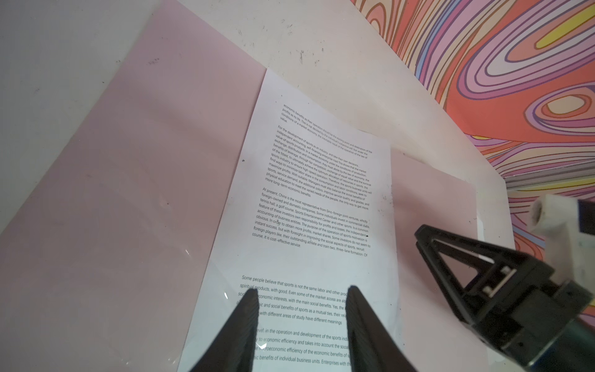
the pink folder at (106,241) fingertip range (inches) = 5.8
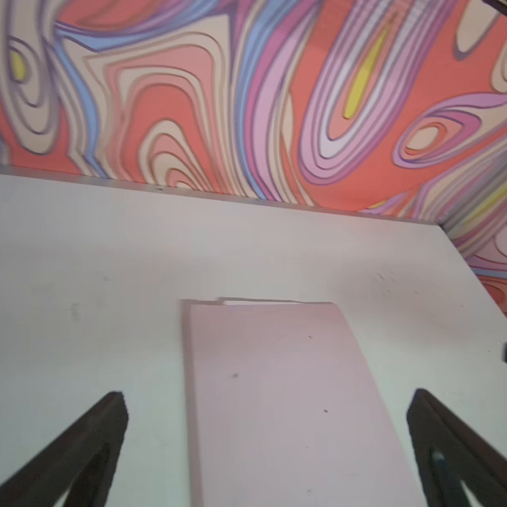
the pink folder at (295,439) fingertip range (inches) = 10.9
